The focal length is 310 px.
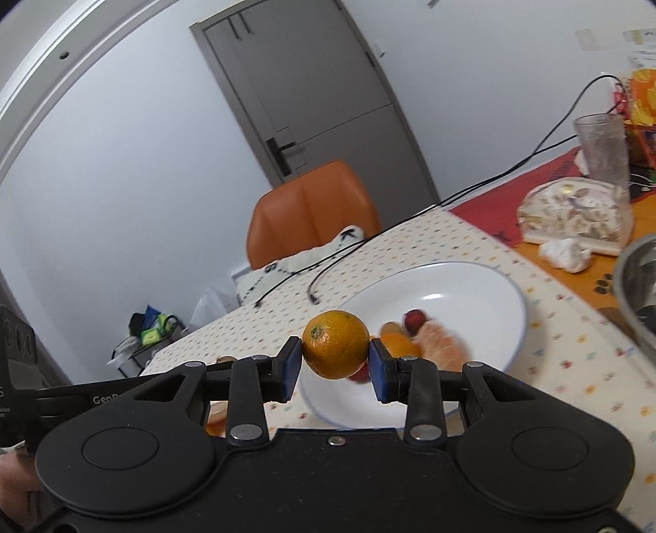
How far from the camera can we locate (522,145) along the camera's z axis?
80.8 cm

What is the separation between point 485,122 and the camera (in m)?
0.941

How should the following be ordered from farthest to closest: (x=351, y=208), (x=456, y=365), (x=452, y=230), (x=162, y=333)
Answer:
(x=162, y=333) → (x=351, y=208) → (x=452, y=230) → (x=456, y=365)

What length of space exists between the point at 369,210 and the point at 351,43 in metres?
1.310

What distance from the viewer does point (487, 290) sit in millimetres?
259

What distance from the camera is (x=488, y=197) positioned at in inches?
20.36

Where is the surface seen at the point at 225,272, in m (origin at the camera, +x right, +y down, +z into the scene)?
(-0.702, 0.008, 1.828)

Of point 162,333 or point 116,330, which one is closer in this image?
point 162,333

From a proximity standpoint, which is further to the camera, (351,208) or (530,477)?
(351,208)

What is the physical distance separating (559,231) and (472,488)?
34.0 centimetres

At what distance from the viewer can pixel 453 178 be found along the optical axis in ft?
4.817

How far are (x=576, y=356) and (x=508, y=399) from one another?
17.0 cm

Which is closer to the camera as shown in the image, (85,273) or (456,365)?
(456,365)

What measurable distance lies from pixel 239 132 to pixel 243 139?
5.1 centimetres

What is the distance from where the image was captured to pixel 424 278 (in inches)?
12.72

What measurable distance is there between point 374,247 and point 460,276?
11.08 inches

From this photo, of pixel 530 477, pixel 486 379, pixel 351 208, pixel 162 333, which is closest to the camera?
pixel 530 477

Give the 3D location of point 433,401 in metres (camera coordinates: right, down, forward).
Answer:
(0.024, 0.033, 0.070)

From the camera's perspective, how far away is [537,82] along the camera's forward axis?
580 mm

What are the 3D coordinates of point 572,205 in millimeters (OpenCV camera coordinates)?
(250, -70, 252)

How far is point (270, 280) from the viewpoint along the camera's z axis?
0.929m

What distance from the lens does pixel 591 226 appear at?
23.7cm

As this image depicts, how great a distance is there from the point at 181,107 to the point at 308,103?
29.80 inches
